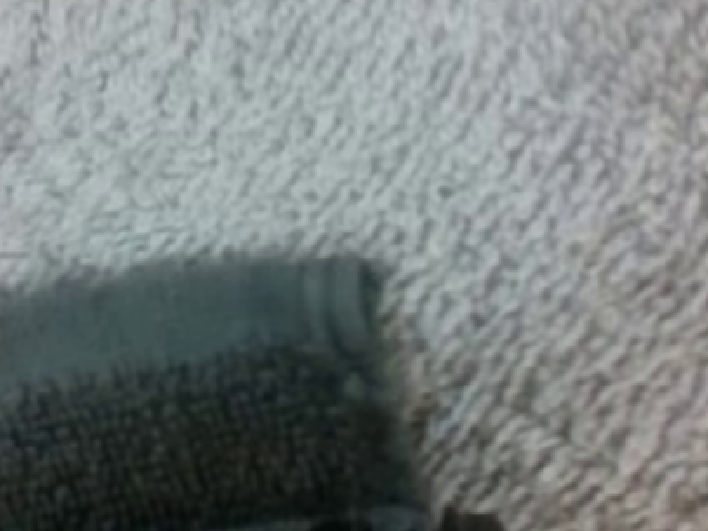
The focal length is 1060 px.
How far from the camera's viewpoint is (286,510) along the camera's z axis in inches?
5.14

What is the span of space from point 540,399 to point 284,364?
3.1 cm

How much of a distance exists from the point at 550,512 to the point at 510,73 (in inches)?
2.07

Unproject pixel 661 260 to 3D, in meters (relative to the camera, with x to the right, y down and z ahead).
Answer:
(0.035, -0.001, 0.123)

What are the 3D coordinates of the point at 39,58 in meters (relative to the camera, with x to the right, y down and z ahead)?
(-0.038, -0.025, 0.131)

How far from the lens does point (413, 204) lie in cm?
12.6

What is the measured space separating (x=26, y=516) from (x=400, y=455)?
4.9 cm

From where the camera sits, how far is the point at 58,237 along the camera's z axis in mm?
133

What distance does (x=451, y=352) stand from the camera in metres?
0.127

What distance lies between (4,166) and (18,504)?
0.142 feet

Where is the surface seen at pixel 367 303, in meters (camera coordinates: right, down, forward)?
(0.002, 0.005, 0.128)

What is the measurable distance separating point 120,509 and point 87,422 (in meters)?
0.012

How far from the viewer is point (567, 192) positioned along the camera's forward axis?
123 millimetres

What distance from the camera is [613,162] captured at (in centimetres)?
12.2

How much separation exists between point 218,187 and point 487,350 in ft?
0.125

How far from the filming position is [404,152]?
0.411ft

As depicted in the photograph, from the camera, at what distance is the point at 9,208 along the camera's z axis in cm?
13.4

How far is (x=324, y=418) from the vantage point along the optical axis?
0.426 feet
